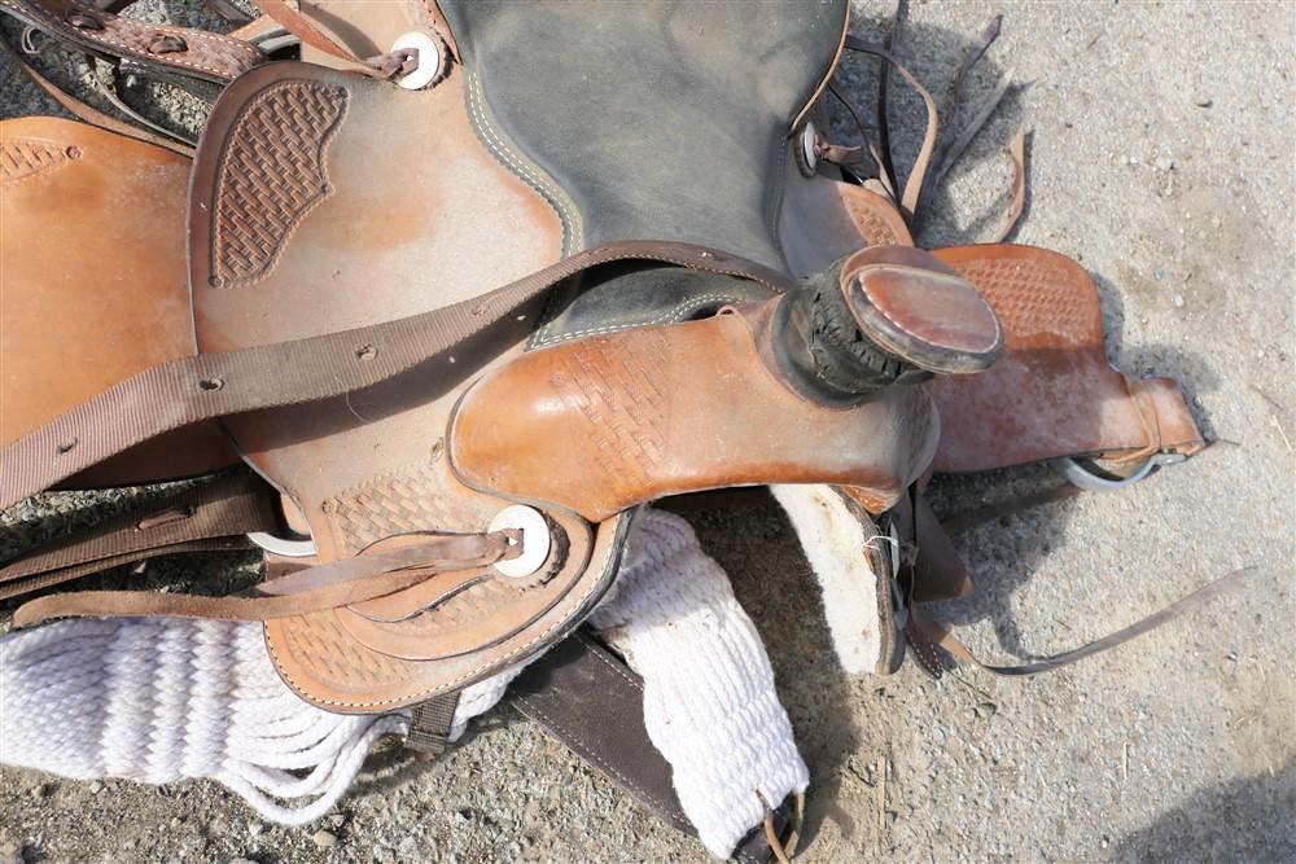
The camera sees the metal ring near (1108, 482) at a depth of 773 millimeters.
The camera sees the spot at pixel (1069, 112) at a depth of 864 millimeters.
The camera sees the spot at pixel (1116, 33) at a depth of 893 millimeters.
